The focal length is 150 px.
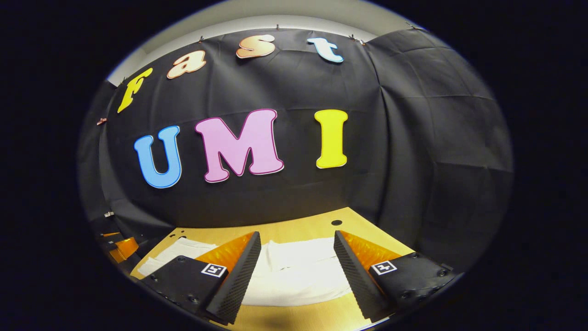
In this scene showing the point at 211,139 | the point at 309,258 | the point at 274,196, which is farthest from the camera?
the point at 274,196

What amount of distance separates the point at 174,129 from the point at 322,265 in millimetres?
795

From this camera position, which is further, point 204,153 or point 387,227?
point 387,227

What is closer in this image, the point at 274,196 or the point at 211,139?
the point at 211,139

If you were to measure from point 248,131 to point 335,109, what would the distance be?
0.399 metres

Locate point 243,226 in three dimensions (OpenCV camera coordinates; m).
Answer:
(-0.255, 0.324, 0.646)

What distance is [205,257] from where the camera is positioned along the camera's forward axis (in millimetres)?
75

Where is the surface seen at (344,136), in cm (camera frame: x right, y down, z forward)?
(23.4, -17.2, 64.5)

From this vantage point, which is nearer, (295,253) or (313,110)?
(295,253)

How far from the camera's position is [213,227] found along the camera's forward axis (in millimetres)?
600

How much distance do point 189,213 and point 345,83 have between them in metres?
1.060

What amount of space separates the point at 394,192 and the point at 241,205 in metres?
0.784

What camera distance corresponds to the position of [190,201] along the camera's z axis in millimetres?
536

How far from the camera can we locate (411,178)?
604 mm

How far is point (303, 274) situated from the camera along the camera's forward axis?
32.6cm

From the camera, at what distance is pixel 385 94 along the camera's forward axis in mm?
629

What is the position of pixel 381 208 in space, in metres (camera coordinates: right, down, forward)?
(0.500, 0.260, 0.715)

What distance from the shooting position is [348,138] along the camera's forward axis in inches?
25.63

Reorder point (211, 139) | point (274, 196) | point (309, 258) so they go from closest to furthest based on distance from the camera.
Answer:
point (309, 258)
point (211, 139)
point (274, 196)

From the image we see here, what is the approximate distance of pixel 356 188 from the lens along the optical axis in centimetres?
72.5

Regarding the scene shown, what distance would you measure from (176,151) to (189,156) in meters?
0.072

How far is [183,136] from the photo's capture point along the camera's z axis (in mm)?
466

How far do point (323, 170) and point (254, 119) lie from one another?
38.2cm
